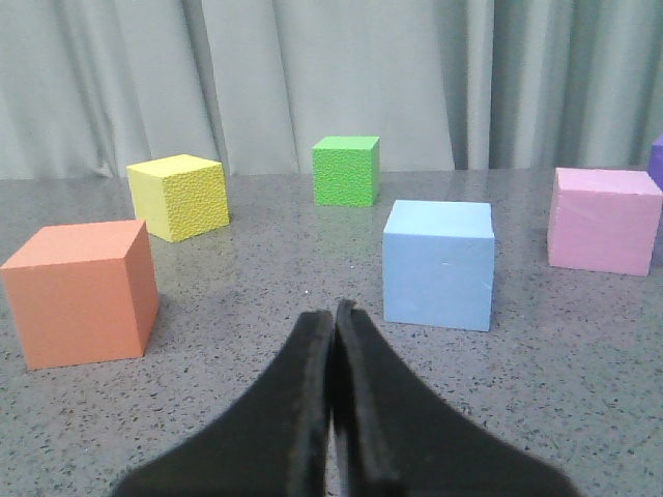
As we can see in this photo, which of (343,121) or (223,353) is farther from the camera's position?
(343,121)

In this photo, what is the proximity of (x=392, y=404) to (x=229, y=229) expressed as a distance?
1.349ft

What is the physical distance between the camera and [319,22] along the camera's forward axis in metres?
0.597

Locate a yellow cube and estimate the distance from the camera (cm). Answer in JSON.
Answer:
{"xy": [179, 196], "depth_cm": 43.9}

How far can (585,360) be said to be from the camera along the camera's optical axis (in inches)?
10.62

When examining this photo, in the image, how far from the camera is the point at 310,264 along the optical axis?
0.393 m

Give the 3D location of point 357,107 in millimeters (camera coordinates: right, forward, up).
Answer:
(31, 625, 146)

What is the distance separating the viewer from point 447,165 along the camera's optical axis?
63.9 cm

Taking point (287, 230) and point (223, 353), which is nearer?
point (223, 353)

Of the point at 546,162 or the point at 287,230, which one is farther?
the point at 546,162

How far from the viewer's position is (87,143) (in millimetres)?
655

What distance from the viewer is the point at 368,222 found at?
47.6cm

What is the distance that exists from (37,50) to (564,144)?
26.10 inches

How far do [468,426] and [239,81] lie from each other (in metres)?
0.581

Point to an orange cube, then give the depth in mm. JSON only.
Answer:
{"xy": [81, 291], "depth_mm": 267}

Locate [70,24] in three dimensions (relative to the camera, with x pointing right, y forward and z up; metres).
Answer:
(-0.313, 0.613, 0.241)

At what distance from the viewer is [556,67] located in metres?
0.621

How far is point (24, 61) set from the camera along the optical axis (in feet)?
2.035

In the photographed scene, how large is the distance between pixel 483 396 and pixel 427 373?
30 mm
